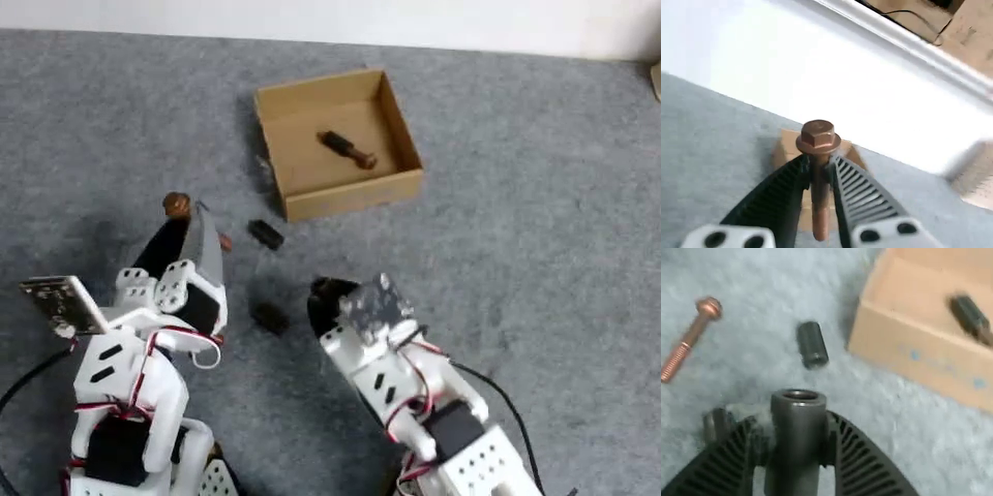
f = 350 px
What depth does the camera see the loose sleeve at pixel 812,344 at?
[A] 0.12 m [B] 0.06 m [C] 0.25 m [D] 0.50 m
Answer:
C
Farther one, the surface at 846,407 or the dark sleeve at pixel 794,465?
[A] the dark sleeve at pixel 794,465 [B] the surface at 846,407
Answer:
B
In terms of distance to the camera, which is greater: the surface at 705,300 or the surface at 898,459?
[A] the surface at 705,300 [B] the surface at 898,459
Answer:
A
I'd like to know the distance between the dark sleeve at pixel 794,465 and the surface at 702,363.
[A] 0.39 m [B] 0.24 m [C] 0.64 m [D] 0.15 m
Answer:
D
Checking: how far is the surface at 699,374 from the surface at 846,407?
[A] 0.19 m [B] 0.10 m [C] 0.38 m [D] 0.05 m
Answer:
B
